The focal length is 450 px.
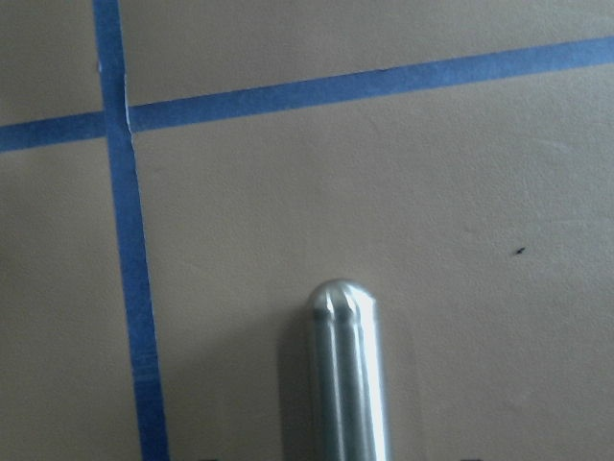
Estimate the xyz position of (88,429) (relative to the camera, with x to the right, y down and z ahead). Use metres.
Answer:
(-0.078, 0.070, 0.159)

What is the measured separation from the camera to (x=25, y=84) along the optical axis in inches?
6.58

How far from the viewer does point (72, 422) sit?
0.522ft

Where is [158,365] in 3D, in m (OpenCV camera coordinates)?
(-0.053, 0.047, 0.159)

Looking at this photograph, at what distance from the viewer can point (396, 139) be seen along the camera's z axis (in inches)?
6.40

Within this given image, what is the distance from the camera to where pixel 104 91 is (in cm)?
16.6

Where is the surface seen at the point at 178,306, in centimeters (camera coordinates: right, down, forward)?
(-4.6, 2.7, 16.1)

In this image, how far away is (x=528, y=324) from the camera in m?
0.157

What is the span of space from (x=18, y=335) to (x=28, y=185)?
55 millimetres

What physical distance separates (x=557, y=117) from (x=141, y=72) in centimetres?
15.4

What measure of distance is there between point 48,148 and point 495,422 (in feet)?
0.620

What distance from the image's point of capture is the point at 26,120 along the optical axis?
0.546 ft

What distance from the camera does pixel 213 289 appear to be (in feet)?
0.527

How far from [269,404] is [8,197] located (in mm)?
122

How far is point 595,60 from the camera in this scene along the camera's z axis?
0.162m

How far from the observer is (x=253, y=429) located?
0.157m

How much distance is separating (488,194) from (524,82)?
0.143 feet

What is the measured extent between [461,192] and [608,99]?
0.209 feet
